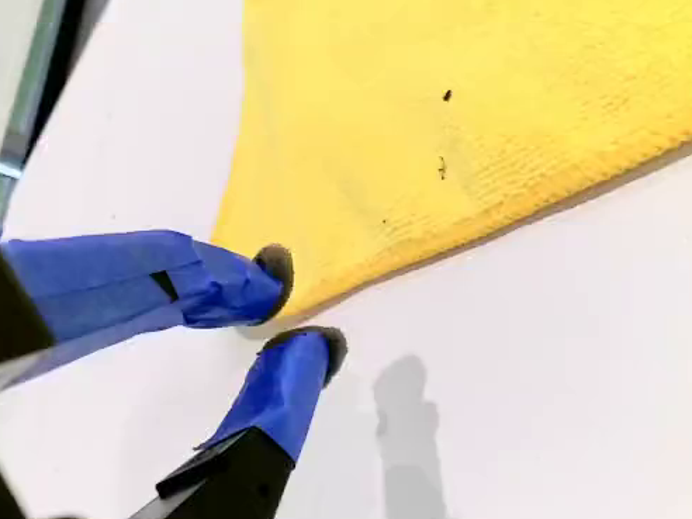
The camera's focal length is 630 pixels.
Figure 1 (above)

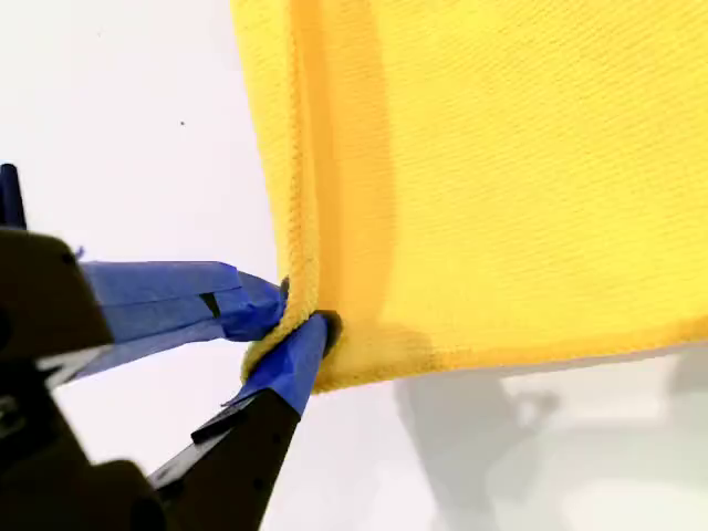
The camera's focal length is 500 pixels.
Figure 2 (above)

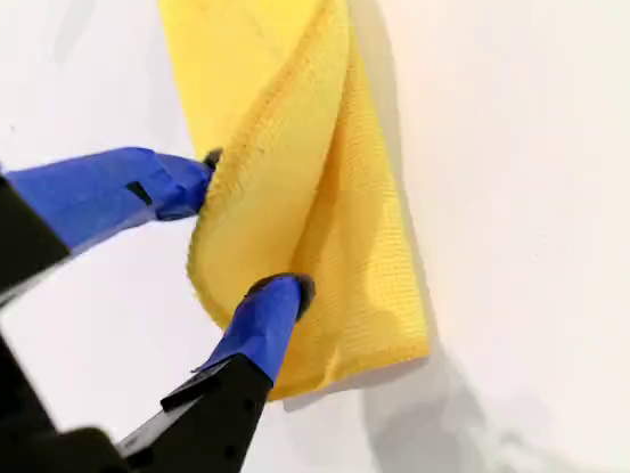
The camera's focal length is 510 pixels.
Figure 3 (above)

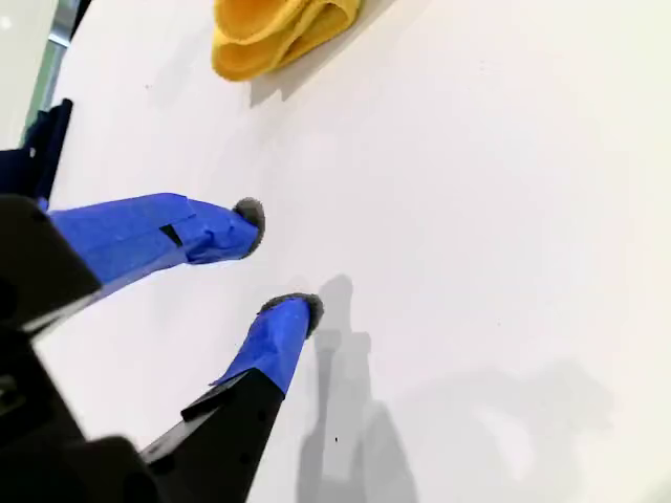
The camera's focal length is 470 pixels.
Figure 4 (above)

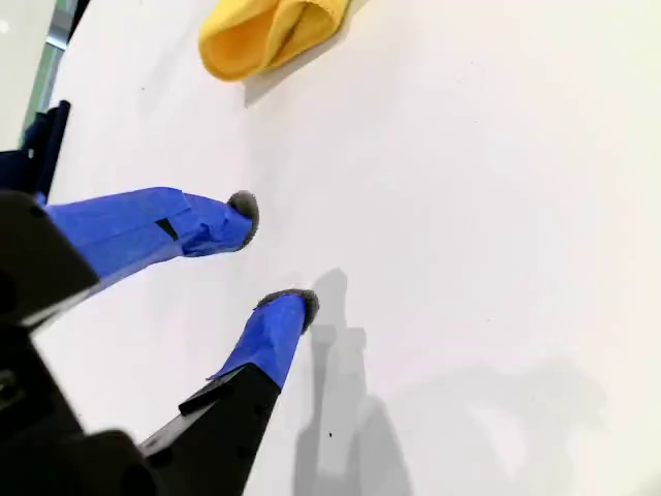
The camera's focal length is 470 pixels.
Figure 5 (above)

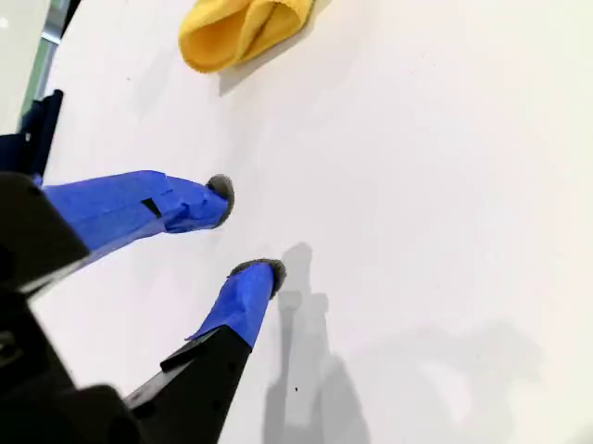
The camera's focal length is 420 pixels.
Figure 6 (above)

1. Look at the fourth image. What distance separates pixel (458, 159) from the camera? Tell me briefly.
I'd say 0.168 meters.
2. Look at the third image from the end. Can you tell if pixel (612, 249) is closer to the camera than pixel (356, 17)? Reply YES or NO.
YES
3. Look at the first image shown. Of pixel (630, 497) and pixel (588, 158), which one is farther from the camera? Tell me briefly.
Pixel (588, 158), it's more distant.
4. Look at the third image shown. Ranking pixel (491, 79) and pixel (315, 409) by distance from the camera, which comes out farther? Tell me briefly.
I'd go with pixel (315, 409).
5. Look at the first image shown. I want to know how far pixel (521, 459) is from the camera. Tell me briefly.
0.148 meters.
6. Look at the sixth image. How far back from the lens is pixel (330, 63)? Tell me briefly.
Around 0.212 meters.
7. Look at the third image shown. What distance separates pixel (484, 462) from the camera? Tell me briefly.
Roughly 0.184 meters.
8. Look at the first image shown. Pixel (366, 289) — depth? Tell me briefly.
Approximately 0.206 meters.
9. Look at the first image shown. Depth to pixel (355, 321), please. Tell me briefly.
That's 0.205 meters.
